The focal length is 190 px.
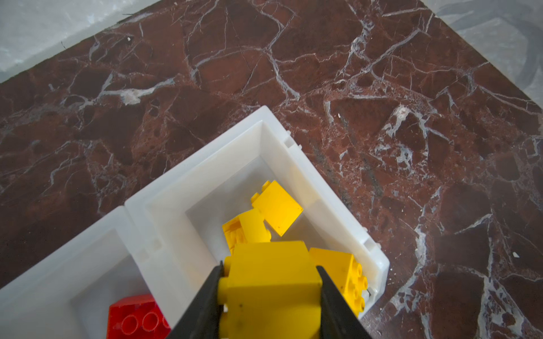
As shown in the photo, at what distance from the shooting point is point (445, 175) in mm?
238

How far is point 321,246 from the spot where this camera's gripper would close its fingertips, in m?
0.12

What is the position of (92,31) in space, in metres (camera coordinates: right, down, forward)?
(-0.238, -0.171, 0.254)

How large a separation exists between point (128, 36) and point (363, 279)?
1.218 ft

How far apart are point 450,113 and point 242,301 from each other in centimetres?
33.8

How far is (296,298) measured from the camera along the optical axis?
0.234 feet

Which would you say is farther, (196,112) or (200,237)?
(196,112)

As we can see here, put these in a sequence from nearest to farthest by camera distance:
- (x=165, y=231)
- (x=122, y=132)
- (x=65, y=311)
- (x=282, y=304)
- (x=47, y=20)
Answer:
(x=282, y=304) < (x=165, y=231) < (x=65, y=311) < (x=122, y=132) < (x=47, y=20)

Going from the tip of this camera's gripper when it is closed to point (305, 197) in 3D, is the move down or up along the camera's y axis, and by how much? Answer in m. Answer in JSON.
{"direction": "up", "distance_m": 0.026}

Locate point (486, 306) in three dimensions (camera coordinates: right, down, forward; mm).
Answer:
(232, 139, 205)

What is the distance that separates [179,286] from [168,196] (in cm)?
5.5

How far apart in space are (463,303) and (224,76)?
0.36m

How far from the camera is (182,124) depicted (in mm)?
227

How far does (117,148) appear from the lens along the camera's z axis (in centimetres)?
21.4

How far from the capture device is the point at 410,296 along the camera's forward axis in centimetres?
20.1

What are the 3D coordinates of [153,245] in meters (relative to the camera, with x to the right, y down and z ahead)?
(-0.075, 0.046, 0.122)

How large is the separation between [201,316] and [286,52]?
0.925ft

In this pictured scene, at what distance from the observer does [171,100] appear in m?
0.23

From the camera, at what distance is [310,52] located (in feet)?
0.87

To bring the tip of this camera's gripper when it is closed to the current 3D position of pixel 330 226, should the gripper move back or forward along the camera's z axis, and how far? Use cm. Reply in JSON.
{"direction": "forward", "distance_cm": 6.4}

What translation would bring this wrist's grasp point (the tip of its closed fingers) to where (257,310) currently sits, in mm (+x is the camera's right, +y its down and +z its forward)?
(-4, -2, -24)

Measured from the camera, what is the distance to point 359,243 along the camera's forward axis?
13.4cm

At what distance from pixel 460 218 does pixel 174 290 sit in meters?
0.30

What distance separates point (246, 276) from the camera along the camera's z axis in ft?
0.24

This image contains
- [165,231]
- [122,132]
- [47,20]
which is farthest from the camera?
[47,20]

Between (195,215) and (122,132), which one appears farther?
(122,132)

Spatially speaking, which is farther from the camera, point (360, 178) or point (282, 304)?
point (360, 178)
